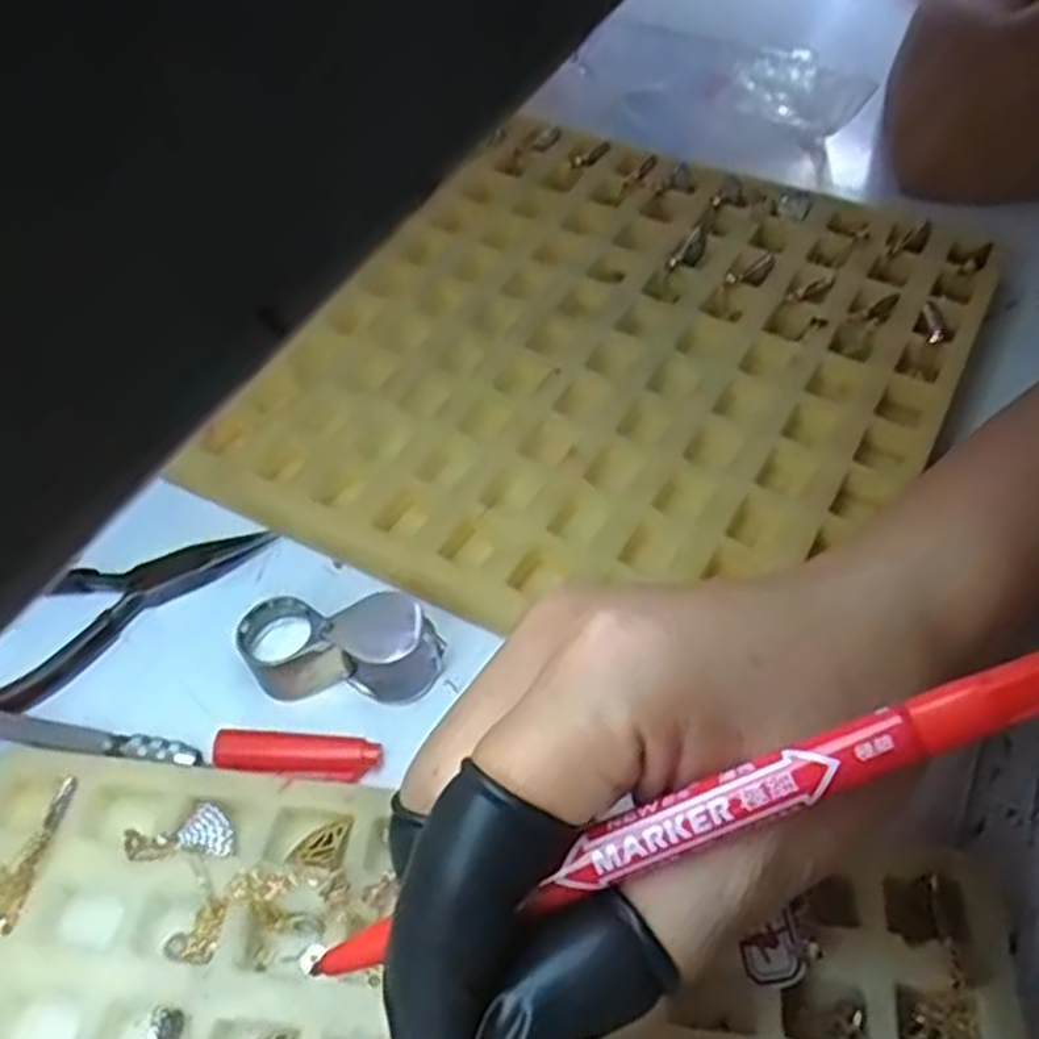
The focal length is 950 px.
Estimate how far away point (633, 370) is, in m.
0.353
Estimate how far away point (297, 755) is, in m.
0.265
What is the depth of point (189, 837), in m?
0.238
